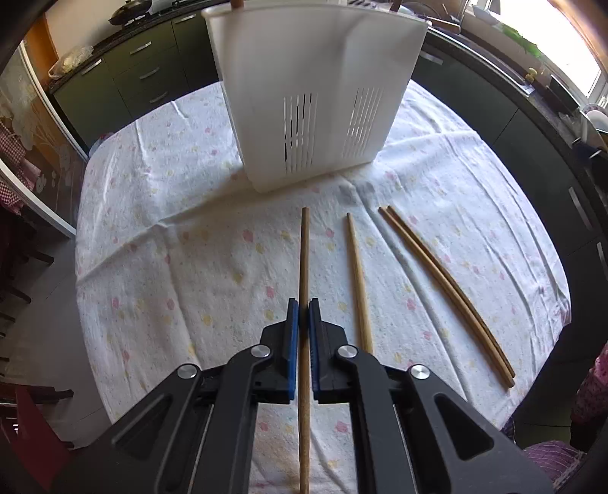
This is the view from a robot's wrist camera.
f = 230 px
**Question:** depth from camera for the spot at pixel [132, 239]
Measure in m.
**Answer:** 0.187 meters

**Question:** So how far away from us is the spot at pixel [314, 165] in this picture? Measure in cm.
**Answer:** 19.5 centimeters

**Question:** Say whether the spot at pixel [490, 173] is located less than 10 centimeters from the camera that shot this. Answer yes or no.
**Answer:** No

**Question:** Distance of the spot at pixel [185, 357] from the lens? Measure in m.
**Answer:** 0.151 meters

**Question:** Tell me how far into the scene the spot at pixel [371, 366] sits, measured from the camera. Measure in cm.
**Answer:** 6.9 centimeters

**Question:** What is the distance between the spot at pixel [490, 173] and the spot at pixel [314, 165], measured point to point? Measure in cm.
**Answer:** 26.4 centimeters

